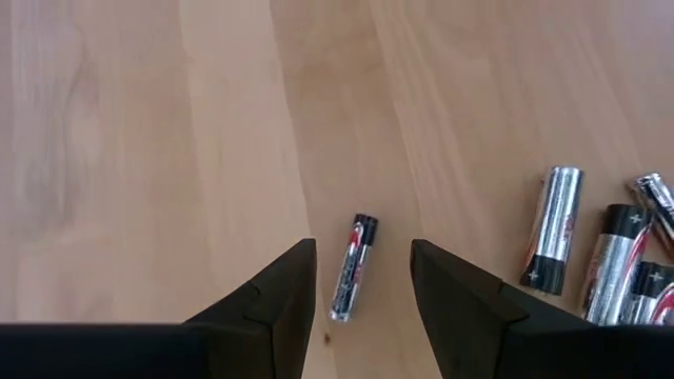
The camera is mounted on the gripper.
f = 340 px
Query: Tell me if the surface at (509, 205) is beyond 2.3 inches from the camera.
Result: yes
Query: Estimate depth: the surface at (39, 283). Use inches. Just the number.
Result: 6.0
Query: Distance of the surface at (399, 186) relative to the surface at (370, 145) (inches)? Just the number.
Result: 0.9
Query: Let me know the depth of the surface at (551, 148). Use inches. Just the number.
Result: 5.5
